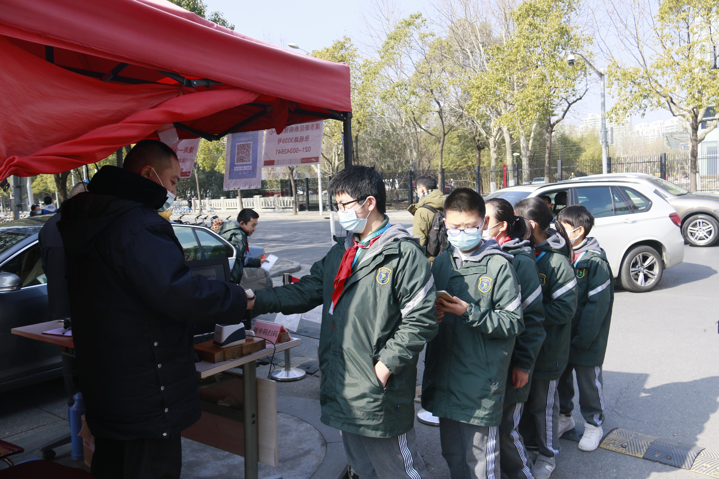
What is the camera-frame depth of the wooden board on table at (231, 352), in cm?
266.4
